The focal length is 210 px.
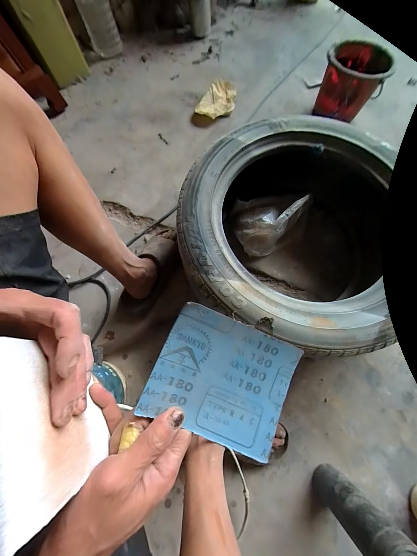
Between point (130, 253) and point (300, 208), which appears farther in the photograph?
point (300, 208)

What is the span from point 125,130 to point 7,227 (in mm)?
738

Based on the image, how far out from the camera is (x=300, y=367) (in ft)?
1.822

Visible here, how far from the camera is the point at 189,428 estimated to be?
0.661ft

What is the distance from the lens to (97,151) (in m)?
0.768

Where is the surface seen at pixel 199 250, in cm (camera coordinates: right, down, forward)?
(-1.9, -5.5, 42.1)

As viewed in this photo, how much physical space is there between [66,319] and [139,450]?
12.1 centimetres

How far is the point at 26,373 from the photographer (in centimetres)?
14.9

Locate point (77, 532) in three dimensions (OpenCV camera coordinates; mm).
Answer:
(-89, 173, 143)

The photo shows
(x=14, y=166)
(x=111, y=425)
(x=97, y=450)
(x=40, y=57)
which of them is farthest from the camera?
(x=40, y=57)

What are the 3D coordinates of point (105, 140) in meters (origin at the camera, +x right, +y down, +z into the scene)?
(-0.387, -0.516, 0.787)

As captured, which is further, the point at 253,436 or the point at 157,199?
the point at 157,199

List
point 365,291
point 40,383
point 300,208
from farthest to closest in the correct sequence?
point 300,208 → point 365,291 → point 40,383

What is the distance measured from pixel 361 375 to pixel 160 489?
570 millimetres

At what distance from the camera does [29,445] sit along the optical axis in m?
0.131

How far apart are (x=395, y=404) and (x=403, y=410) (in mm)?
26

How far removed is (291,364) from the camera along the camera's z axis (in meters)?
0.225

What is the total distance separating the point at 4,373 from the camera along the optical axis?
0.448ft

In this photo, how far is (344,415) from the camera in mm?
512

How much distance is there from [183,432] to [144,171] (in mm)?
752

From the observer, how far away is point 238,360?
0.706 ft

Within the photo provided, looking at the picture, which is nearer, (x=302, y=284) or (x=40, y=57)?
(x=302, y=284)

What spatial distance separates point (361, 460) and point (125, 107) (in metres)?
1.348
